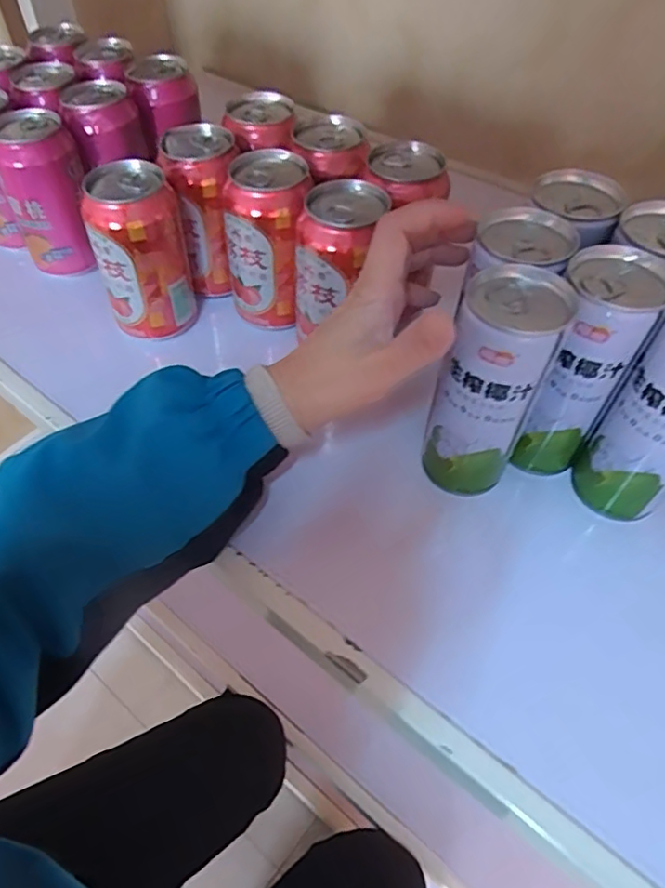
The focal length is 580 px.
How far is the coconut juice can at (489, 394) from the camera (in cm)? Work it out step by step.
Endpoints: (537, 268), (438, 487)
Real size ≈ 13.5 cm
Apparent size = √((537 − 438)² + (487 − 268)²) = 240 px
Distance = focal length × real size ÷ apparent size = 580 × 13.5 ÷ 240 = 32.6 cm
